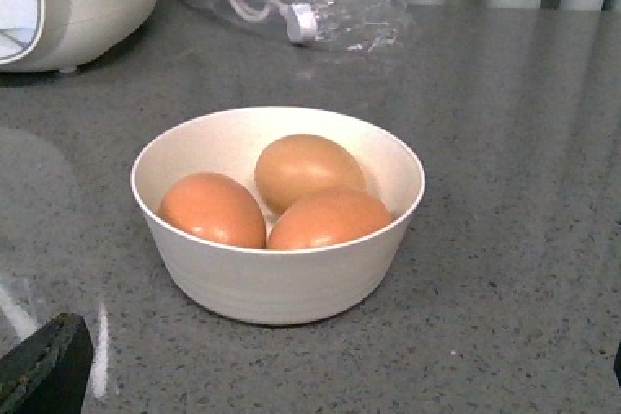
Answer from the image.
How far is the egg located at (211, 206) from my fingertips? Use a full sentence.
=> The straight-line distance between the gripper tips and the egg located at (211, 206) is 15.9 centimeters.
How far must the arm move sideways so the gripper is aligned with the bowl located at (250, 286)? Use a full sentence.
=> The left-right offset of the bowl with respect to the end effector is 2.3 centimeters to the left.
Robot, how far forward along the approach axis is the bowl from your fingertips? Use a full sentence.
=> The along-axis distance from the fingertips to the bowl works out to 11.0 centimeters.
